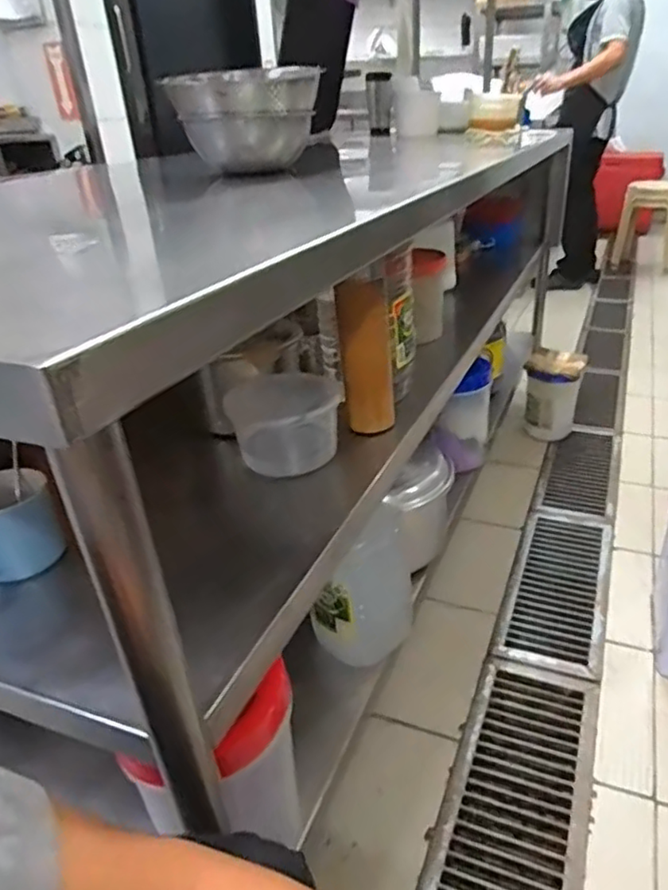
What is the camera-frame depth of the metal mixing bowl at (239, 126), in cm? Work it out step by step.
Opposite edges: (158, 84), (322, 74)
True size across the line of sight ≈ 24.3 cm
Apparent size = √((322 - 158)² + (84 - 74)²) = 164 px
Focal length ≈ 610 px
Depth = focal length × true size / apparent size = 610 × 24.3 / 164 = 90.4 cm
